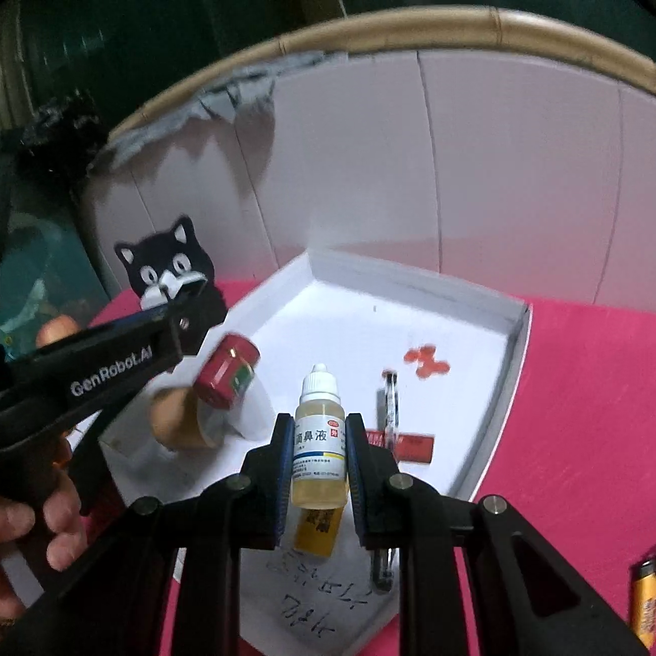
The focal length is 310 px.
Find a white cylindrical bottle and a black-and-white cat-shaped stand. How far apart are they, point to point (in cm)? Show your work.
White cylindrical bottle: pixel (320, 438), depth ~ 10.7 cm
Black-and-white cat-shaped stand: pixel (168, 260), depth ~ 35.1 cm
Gap across the image ~ 23.4 cm
Depth gap = 35.1 - 10.7 = 24.4 cm
Straight-line distance = sqrt(gap across the image**2 + depth gap**2) = sqrt(23.4**2 + 24.4**2) = 33.8 cm
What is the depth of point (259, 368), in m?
0.290
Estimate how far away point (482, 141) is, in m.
0.202
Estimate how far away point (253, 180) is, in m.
0.307
